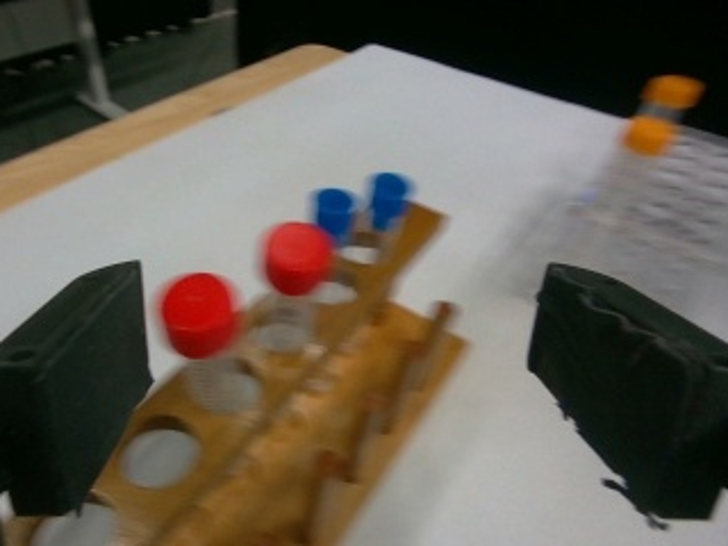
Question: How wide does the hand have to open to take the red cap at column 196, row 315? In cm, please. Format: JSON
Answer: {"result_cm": 2.0}

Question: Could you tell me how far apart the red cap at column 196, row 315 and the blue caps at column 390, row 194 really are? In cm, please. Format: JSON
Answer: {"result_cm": 9.4}

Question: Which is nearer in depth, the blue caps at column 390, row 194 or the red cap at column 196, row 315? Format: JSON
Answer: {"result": "red cap"}

